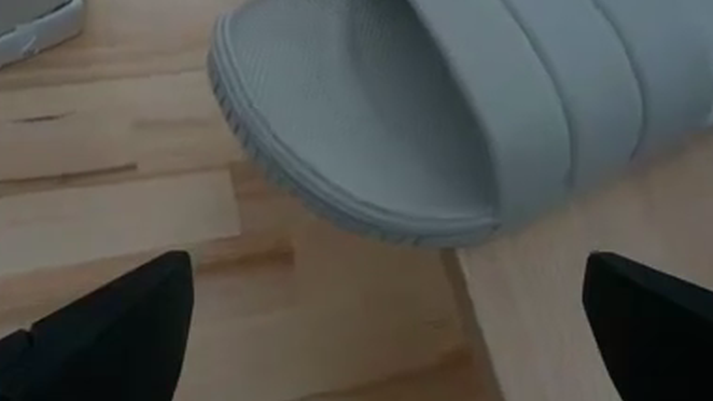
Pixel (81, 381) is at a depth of 0.069 m.
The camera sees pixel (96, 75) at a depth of 0.362 m.
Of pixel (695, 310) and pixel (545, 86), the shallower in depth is pixel (695, 310).
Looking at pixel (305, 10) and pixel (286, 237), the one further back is pixel (286, 237).
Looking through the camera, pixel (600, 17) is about 0.181 m away.
